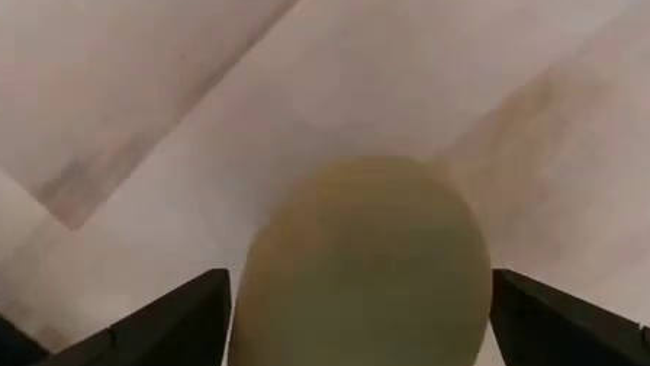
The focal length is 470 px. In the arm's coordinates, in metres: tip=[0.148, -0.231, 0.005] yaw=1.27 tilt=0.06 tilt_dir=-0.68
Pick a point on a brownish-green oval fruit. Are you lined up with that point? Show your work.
Brownish-green oval fruit: at (360, 302)
Going straight down, the gripper lands at: (363, 294)
Offset right in the image ≈ -0.002 m
Offset up in the image ≈ 0.010 m
Image right, in the arm's axes = (cos(yaw), sin(yaw)) = (cos(1.27), sin(1.27)) = (0.296, 0.955)
Image up, in the arm's axes = (-sin(yaw), cos(yaw)) = (-0.955, 0.296)
Move = offset right * image right + offset up * image up = -0.002 * (0.296, 0.955) + 0.010 * (-0.955, 0.296) = (-0.010, 0.001) m
New position = tip + move = (0.148, -0.231) + (-0.010, 0.001) = (0.138, -0.230) m
Length of the move = sqrt((-0.010)^2 + 0.001^2) = 0.010 m
Lined up (within 0.02 m)? 0.010 < 0.02, so yes
